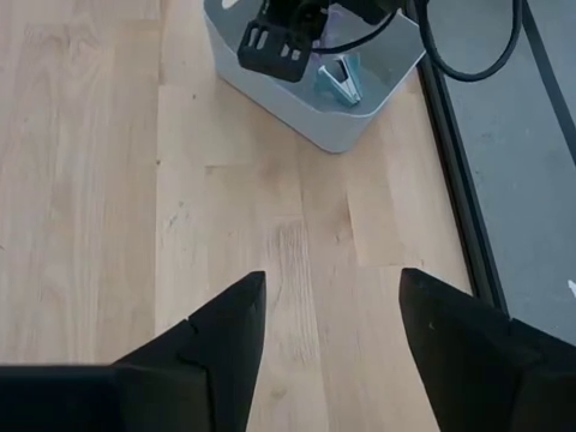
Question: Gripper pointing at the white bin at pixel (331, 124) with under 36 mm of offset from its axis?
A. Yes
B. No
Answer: A

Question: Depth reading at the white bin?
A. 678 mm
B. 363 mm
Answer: B

